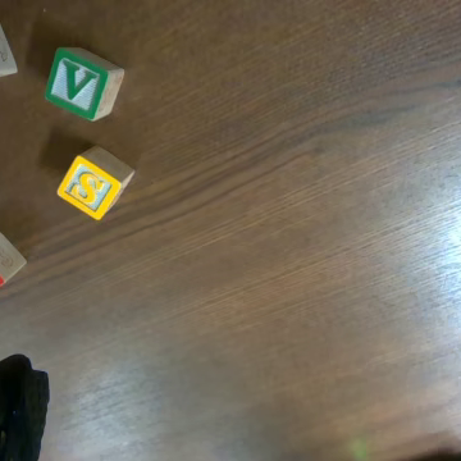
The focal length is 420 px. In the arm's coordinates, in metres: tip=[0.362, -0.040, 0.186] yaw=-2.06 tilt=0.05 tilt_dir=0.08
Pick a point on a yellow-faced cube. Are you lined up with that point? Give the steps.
Yellow-faced cube: at (99, 174)
Spot straight below the gripper: (249, 171)
Gap right in the picture ≈ -0.090 m
Gap up in the picture ≈ 0.004 m
Picture right, in the arm's axes = (cos(yaw), sin(yaw)) = (cos(-2.06), sin(-2.06)) = (-0.470, -0.883)
Picture up, in the arm's axes = (-sin(yaw), cos(yaw)) = (0.883, -0.470)
Move = gap right × picture right + gap up × picture up = -0.090 × (-0.470, -0.883) + 0.004 × (0.883, -0.470) = (0.046, 0.078) m
New position = tip + move = (0.362, -0.040) + (0.046, 0.078) = (0.408, 0.038) m
Length of the move = √(0.046² + 0.078²) = 0.091 m
Lined up (within 0.02 m)? 0.091 ≥ 0.02, so no
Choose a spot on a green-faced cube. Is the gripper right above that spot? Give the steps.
Green-faced cube: at (85, 77)
Spot straight below the gripper: (249, 171)
Gap right in the picture ≈ -0.091 m
Gap up in the picture ≈ 0.059 m
Picture right, in the arm's axes = (cos(yaw), sin(yaw)) = (cos(-2.06), sin(-2.06)) = (-0.470, -0.883)
Picture up, in the arm's axes = (-sin(yaw), cos(yaw)) = (0.883, -0.470)
Move = gap right × picture right + gap up × picture up = -0.091 × (-0.470, -0.883) + 0.059 × (0.883, -0.470) = (0.095, 0.053) m
New position = tip + move = (0.362, -0.040) + (0.095, 0.053) = (0.457, 0.013) m
Length of the move = √(0.095² + 0.053²) = 0.109 m
Lined up (within 0.02 m)? 0.109 ≥ 0.02, so no
